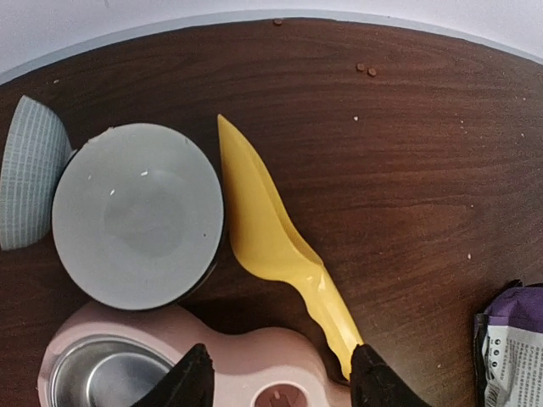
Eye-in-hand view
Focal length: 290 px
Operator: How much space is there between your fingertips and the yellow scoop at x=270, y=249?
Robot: approx. 8.0 centimetres
